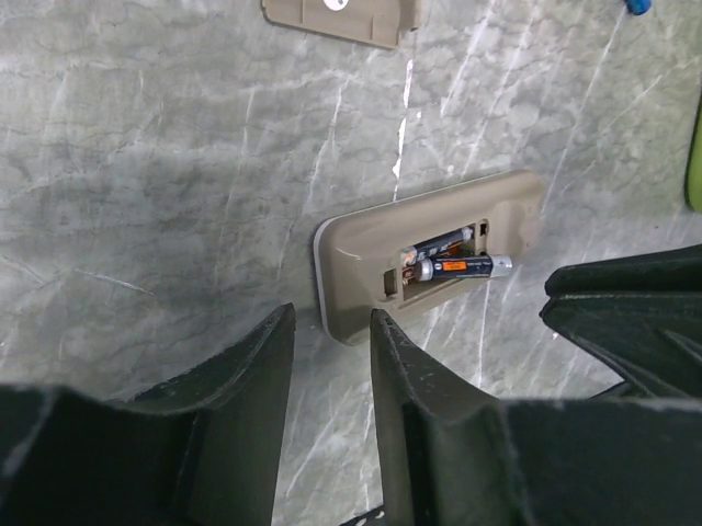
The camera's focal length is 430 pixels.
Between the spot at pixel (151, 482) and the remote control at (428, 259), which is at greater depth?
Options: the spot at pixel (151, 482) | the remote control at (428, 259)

the remote control at (428, 259)

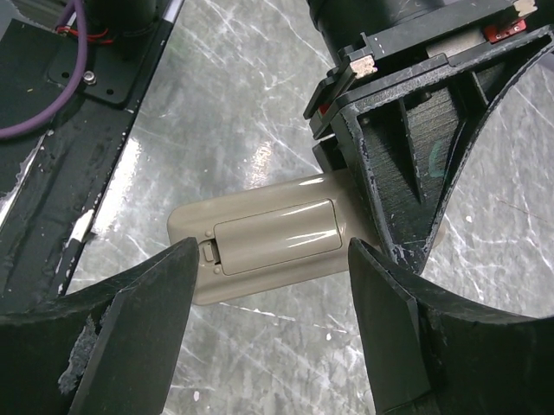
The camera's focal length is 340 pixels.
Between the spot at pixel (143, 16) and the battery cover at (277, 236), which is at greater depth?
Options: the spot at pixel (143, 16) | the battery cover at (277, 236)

the spot at pixel (143, 16)

